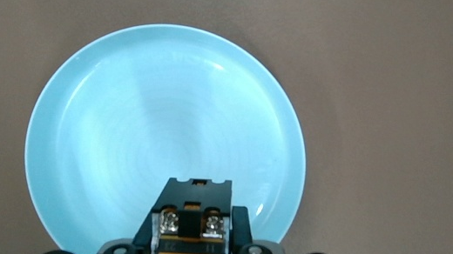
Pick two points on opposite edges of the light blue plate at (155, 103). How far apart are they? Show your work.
Real size ≈ 18.2 cm
Opposite edges: (26, 152), (298, 124)
Size in the image = √((298 - 26)² + (152 - 124)²) = 273 px
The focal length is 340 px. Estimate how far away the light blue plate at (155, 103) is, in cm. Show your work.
Depth = focal length · real size / size in the image = 340 · 18.2 / 273 = 22.7 cm
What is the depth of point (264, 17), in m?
0.230
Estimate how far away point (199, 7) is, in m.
0.230
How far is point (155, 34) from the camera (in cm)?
21.9
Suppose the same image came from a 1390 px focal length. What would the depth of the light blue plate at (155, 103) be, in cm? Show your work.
Depth = focal length · real size / size in the image = 1390 · 18.2 / 273 = 92.7 cm
